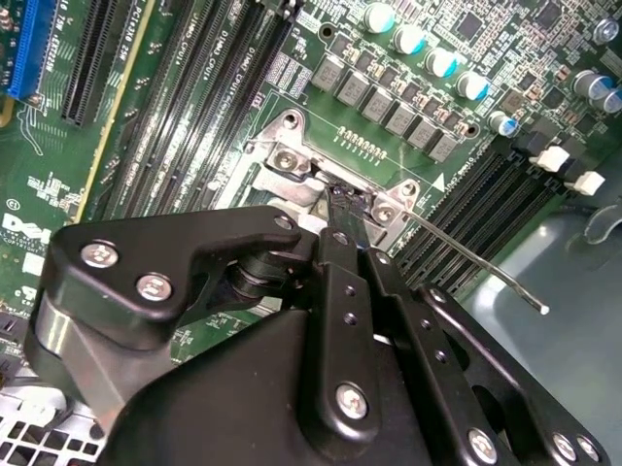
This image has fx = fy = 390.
From the lens, the surface at (587, 310) is about 5.6 inches away.
The distance between the lens and the surface at (393, 255) is 6.9 inches.
By my estimate, the surface at (520, 133) is 5.6 inches from the camera.
A string stretched from the surface at (393, 255) to the surface at (520, 133) would measure 2.8 inches.
The surface at (42, 77) is at a depth of 5.2 inches.
From the camera's viewpoint, the closer of the surface at (241, 349) and the surface at (238, 58) is the surface at (241, 349).
